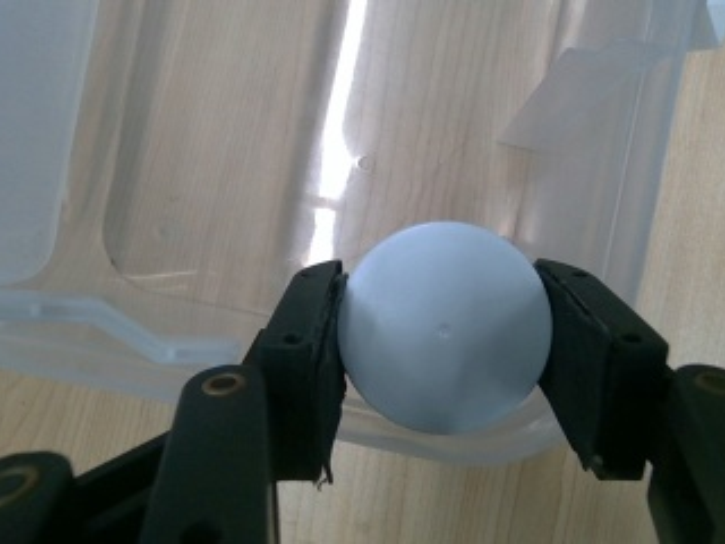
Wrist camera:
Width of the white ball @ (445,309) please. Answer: Probably around 3.9 cm.
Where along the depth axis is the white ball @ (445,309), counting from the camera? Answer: Close to 8.5 cm.
